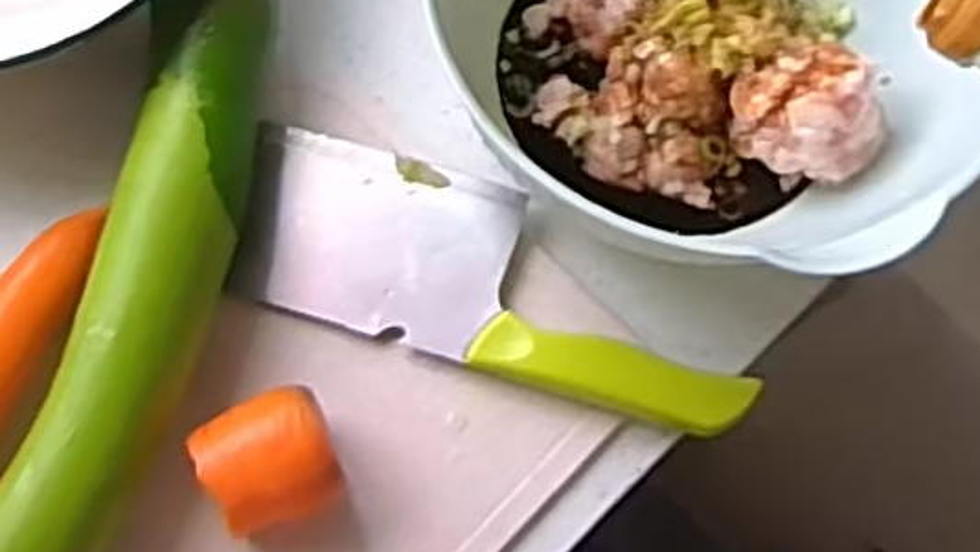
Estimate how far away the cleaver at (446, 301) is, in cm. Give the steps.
Opposite edges: (243, 225), (760, 383)
Physical size ≈ 25.1 cm
Apparent size = √((760 − 243)² + (383 − 225)²) = 541 px
Focal length ≈ 1160 px
Distance from the camera = focal length × physical size ÷ apparent size = 1160 × 25.1 ÷ 541 = 53.8 cm
